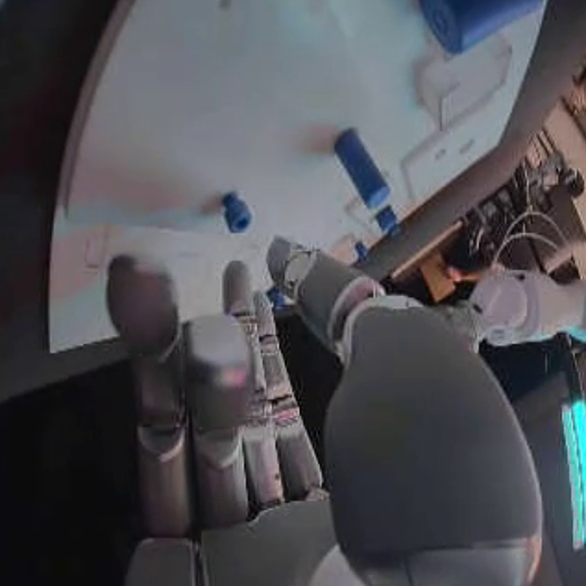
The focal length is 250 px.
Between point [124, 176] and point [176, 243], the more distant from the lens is point [176, 243].
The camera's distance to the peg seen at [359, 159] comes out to 13.6 cm.
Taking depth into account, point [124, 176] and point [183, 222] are 4.7 cm apart.
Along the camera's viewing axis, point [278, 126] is 12.4 cm out.
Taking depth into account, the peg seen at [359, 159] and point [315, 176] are 4.5 cm apart.
